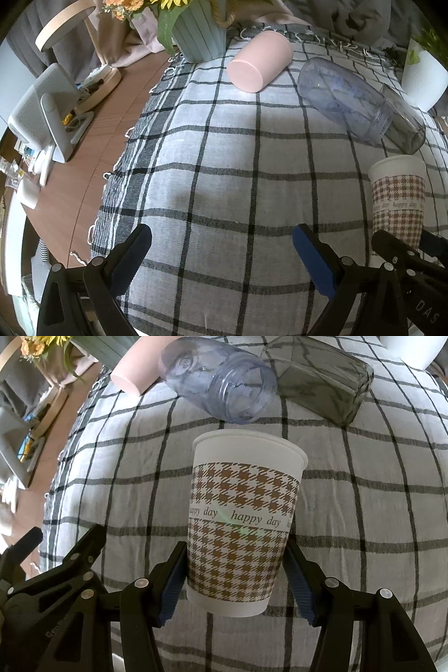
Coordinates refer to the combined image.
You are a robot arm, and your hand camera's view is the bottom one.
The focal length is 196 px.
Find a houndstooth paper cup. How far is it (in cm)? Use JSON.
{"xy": [242, 524], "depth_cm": 8.7}
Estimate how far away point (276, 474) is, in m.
0.09
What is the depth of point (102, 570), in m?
0.16
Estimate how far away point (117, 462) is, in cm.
19.5
